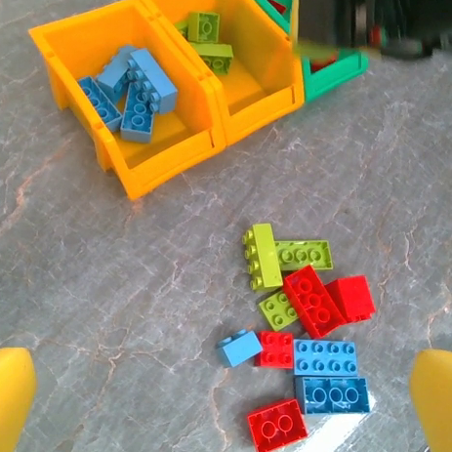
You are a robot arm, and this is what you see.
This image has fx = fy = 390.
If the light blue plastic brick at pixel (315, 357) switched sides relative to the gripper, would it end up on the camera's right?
no
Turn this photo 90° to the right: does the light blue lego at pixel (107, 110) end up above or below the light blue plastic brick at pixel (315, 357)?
above
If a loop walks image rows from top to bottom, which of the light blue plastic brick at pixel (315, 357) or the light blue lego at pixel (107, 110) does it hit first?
the light blue lego
